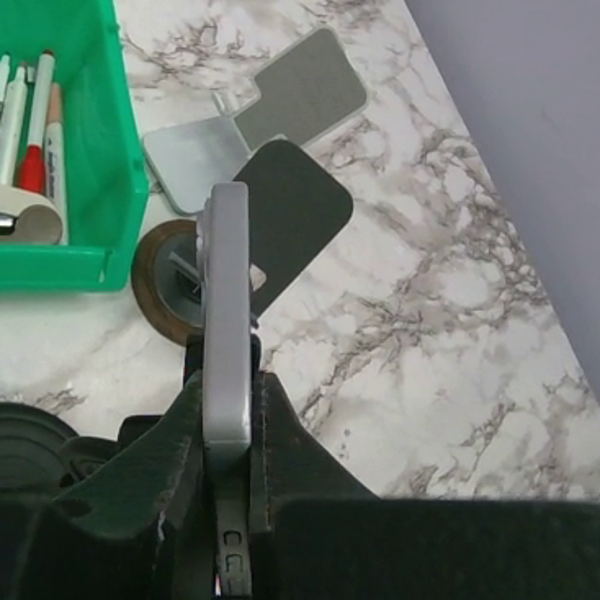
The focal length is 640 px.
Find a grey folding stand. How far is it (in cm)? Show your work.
Pixel: (311, 89)
Edge pixels: (159, 181), (349, 64)
Size in the image = sqrt((349 - 159)**2 + (181 - 64)**2) = 223 px
Real size ~ 15.3 cm
Distance from the camera = focal length * real size / size in the image = 640 * 15.3 / 223 = 43.9 cm
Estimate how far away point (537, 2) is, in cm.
68.2
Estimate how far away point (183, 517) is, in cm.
7.1
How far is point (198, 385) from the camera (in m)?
0.13
